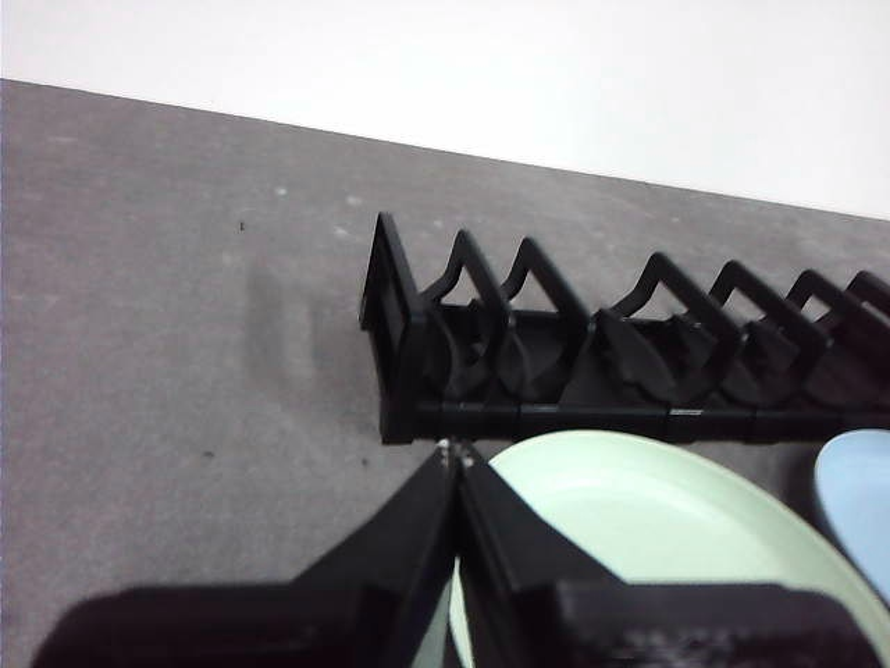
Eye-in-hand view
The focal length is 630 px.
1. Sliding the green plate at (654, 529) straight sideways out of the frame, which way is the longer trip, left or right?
left
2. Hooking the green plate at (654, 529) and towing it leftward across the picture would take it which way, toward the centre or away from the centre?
toward the centre
